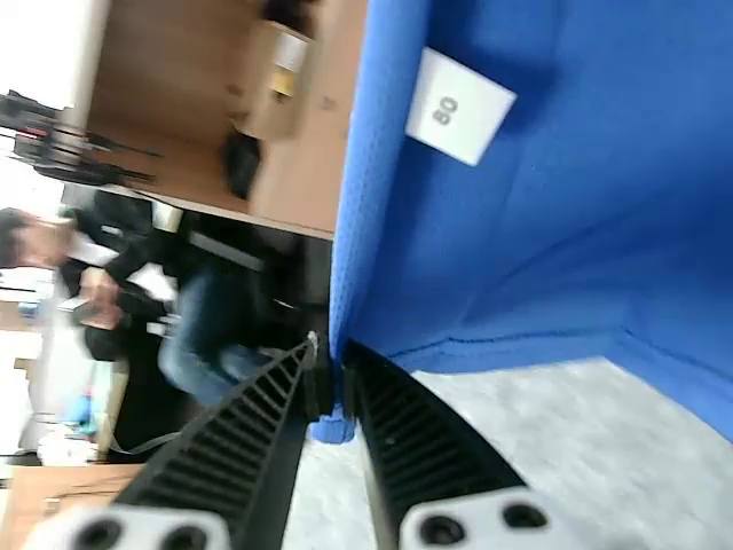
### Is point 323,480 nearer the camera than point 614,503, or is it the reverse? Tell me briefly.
In the depth comparison of point 323,480 and point 614,503, the closer one is point 614,503.

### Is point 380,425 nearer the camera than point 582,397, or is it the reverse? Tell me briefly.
In the depth comparison of point 380,425 and point 582,397, the closer one is point 380,425.

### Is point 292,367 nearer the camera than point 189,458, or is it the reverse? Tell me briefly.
In the depth comparison of point 292,367 and point 189,458, the closer one is point 189,458.

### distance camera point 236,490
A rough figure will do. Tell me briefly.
The camera sees point 236,490 at a depth of 3 inches.

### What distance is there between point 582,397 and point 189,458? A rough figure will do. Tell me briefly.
As the crow flies, point 582,397 to point 189,458 is 6 inches.

